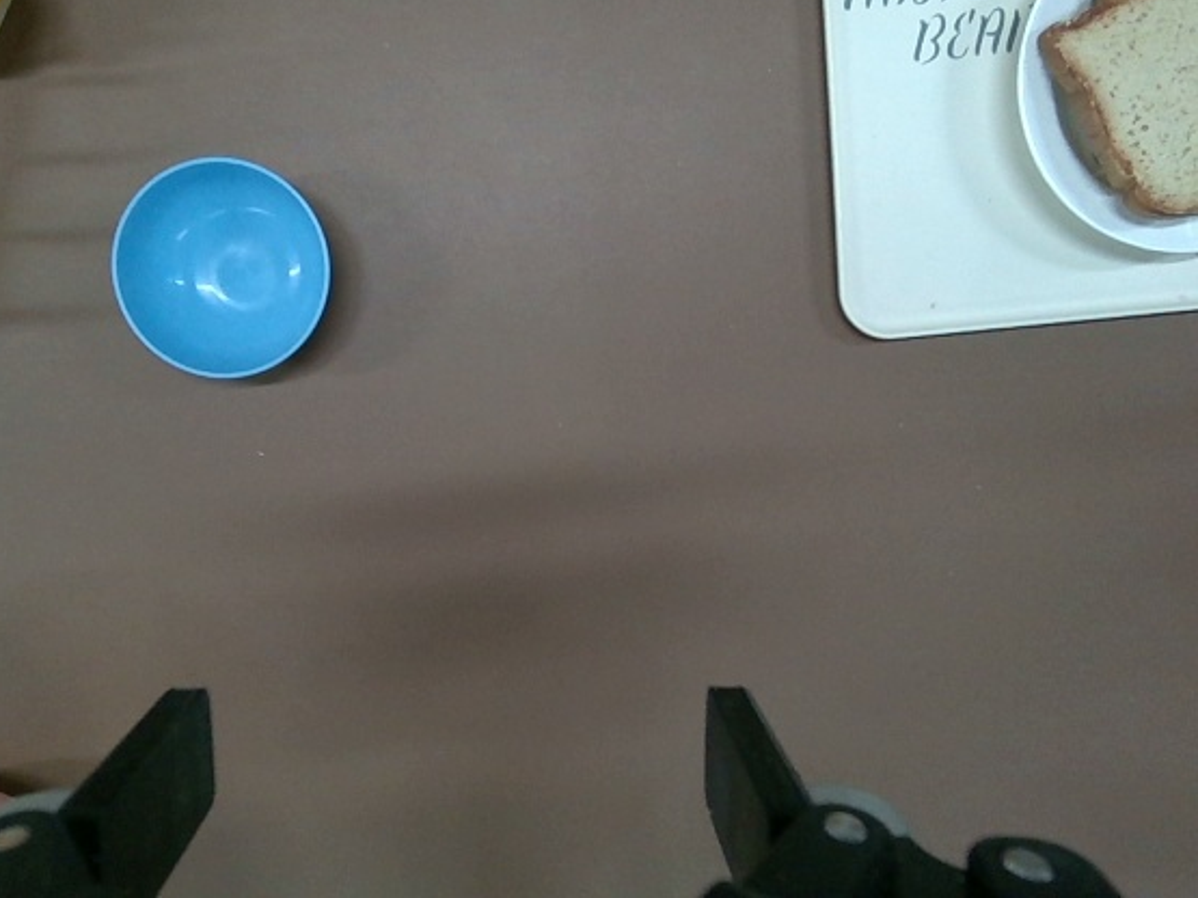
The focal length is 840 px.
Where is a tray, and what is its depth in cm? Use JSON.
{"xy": [955, 238], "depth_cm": 55.9}
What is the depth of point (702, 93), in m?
0.550
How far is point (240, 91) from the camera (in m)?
0.552
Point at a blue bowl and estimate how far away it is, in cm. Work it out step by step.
Location: (221, 255)
Edge pixels: (221, 158), (221, 376)
Span in the image = 376 - 158 = 218 px
Real span ≈ 13.6 cm
Distance = focal length · real span / span in the image = 840 · 13.6 / 218 = 52.4 cm
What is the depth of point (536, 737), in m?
0.598
